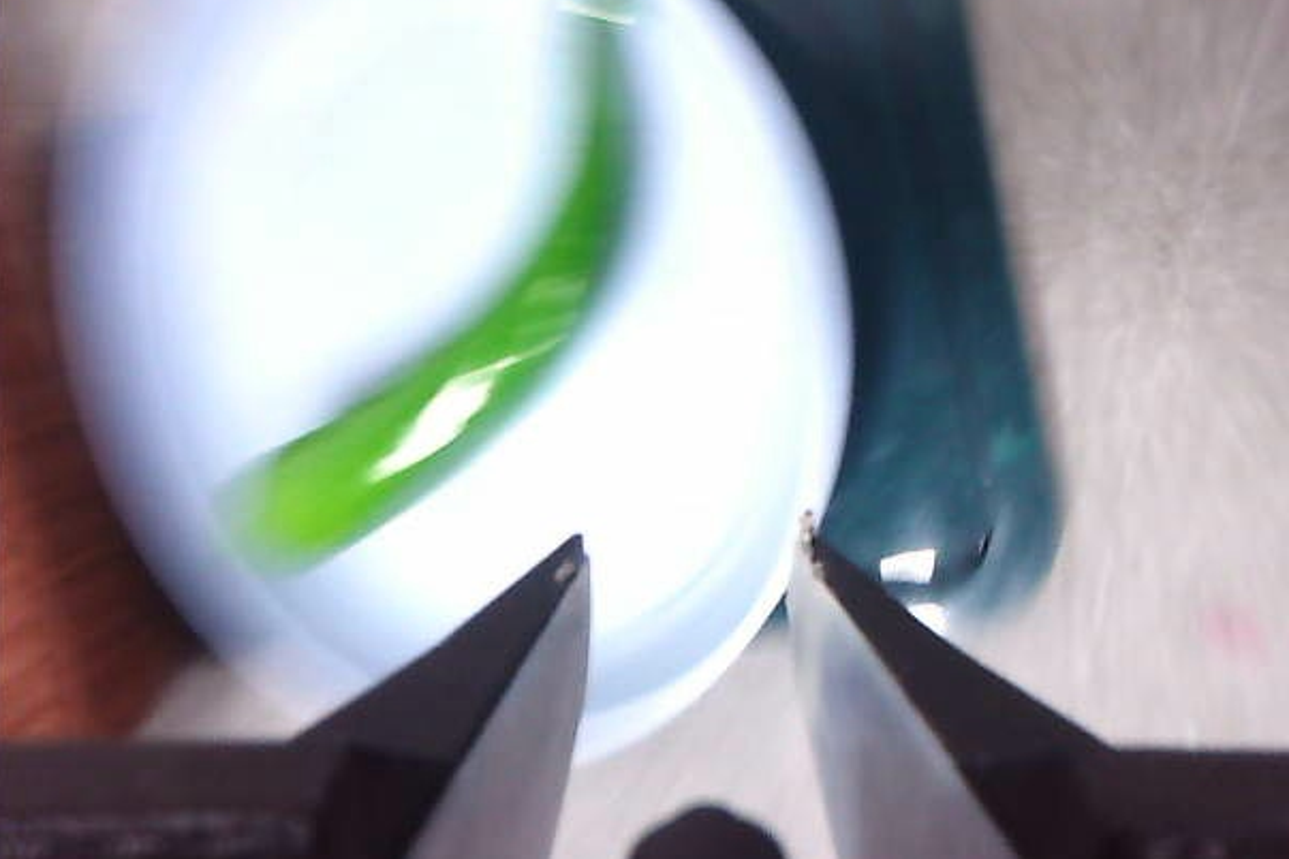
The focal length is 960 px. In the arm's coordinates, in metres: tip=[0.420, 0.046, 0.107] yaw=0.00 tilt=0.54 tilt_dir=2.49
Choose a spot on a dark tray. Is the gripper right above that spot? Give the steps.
Dark tray: at (941, 289)
Spot straight below the gripper: (880, 490)
Error right in the image: about 0.012 m
Error up in the image: about 0.044 m
Image right, in the arm's axes = (cos(yaw), sin(yaw)) = (cos(0.00), sin(0.00)) = (1.000, 0.000)
Image up, in the arm's axes = (-sin(yaw), cos(yaw)) = (0.000, 1.000)
Move = error right * image right + error up * image up = 0.012 * (1.000, 0.000) + 0.044 * (0.000, 1.000) = (0.012, 0.044) m
New position = tip + move = (0.420, 0.046) + (0.012, 0.044) = (0.432, 0.090) m
Distance to move = sqrt(0.012^2 + 0.044^2) = 0.046 m
Lined up (within 0.02 m)? 0.046 >= 0.02, so no
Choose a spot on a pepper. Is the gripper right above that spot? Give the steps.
Pepper: at (454, 366)
Spot straight below the gripper: (880, 490)
Error right in the image: about -0.089 m
Error up in the image: about 0.025 m
Image right, in the arm's axes = (cos(yaw), sin(yaw)) = (cos(0.00), sin(0.00)) = (1.000, 0.000)
Image up, in the arm's axes = (-sin(yaw), cos(yaw)) = (0.000, 1.000)
Move = error right * image right + error up * image up = -0.089 * (1.000, 0.000) + 0.025 * (0.000, 1.000) = (-0.089, 0.025) m
New position = tip + move = (0.420, 0.046) + (-0.089, 0.025) = (0.331, 0.071) m
Distance to move = sqrt((-0.089)^2 + 0.025^2) = 0.092 m
Lined up (within 0.02 m)? 0.092 >= 0.02, so no
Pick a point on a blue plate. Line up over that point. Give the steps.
Blue plate: at (695, 270)
Spot straight below the gripper: (880, 490)
Error right in the image: about -0.040 m
Error up in the image: about 0.048 m
Image right, in the arm's axes = (cos(yaw), sin(yaw)) = (cos(0.00), sin(0.00)) = (1.000, 0.000)
Image up, in the arm's axes = (-sin(yaw), cos(yaw)) = (0.000, 1.000)
Move = error right * image right + error up * image up = -0.040 * (1.000, 0.000) + 0.048 * (0.000, 1.000) = (-0.040, 0.048) m
New position = tip + move = (0.420, 0.046) + (-0.040, 0.048) = (0.380, 0.094) m
Distance to move = sqrt((-0.040)^2 + 0.048^2) = 0.062 m
Lined up before moving (within 0.02 m)? 0.062 >= 0.02, so no
